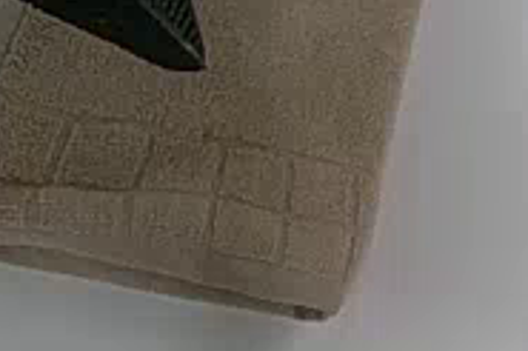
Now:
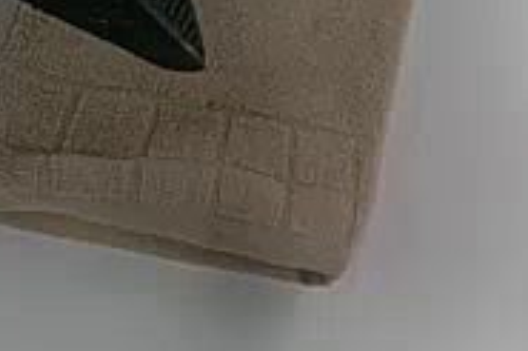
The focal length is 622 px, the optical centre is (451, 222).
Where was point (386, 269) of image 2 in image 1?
[384, 303]
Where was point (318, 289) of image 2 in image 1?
[314, 324]
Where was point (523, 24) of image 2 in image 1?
[527, 52]
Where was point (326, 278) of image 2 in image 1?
[323, 313]
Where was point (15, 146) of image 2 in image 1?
[3, 179]
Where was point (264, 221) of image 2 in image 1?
[258, 256]
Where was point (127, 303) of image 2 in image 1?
[116, 339]
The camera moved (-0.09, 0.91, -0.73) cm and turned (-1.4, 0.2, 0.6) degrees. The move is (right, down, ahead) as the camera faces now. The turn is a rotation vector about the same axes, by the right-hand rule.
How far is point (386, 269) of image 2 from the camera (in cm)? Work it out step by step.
Match in image 1: (384, 303)
Lens distortion: small
Without the rotation = (384, 303) rotated by (1.4, -0.2, -0.6) degrees = (383, 288)
Shift in y = 288 - 269 = 19 px
Pixels from centre = 288 - 222 = 66 px
Depth = (focal length * move down - pixels from centre * move ahead) / shift = (622 * 0.91 - 66 * (-0.73)) / 19 = (566.02 - (-48.18)) / 19 = 614.2 / 19 = 32.3 cm
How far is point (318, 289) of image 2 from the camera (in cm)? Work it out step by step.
Match in image 1: (314, 324)
Lens distortion: small
Without the rotation = (314, 324) rotated by (1.4, -0.2, -0.6) degrees = (313, 310)
Shift in y = 310 - 289 = 21 px
Pixels from centre = 310 - 222 = 88 px
Depth = (focal length * move down - pixels from centre * move ahead) / shift = (622 * 0.91 - 88 * (-0.73)) / 21 = (566.02 - (-64.24)) / 21 = 630.26 / 21 = 30.0 cm
